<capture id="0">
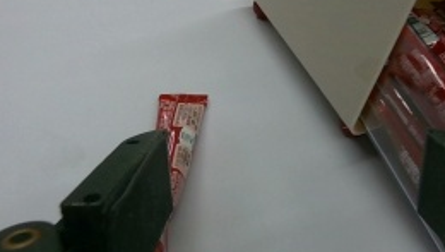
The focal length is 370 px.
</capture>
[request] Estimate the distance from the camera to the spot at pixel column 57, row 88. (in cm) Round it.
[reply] 22cm
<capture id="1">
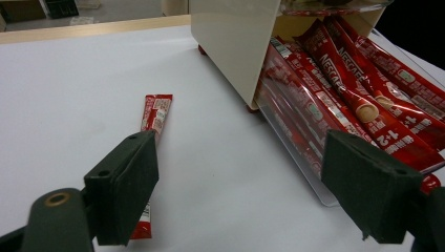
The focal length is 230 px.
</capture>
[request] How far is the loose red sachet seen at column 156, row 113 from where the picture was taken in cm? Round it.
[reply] 20cm
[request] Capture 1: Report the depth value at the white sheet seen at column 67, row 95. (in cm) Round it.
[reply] 23cm
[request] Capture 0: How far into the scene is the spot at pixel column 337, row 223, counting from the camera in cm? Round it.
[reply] 17cm
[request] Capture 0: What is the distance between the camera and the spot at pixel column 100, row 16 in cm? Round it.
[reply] 27cm
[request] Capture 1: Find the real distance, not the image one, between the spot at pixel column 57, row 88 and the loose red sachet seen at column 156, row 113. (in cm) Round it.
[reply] 12cm
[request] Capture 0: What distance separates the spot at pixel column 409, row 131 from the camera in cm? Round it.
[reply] 15cm
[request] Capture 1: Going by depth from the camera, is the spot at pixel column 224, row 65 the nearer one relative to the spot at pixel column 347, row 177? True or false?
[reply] False
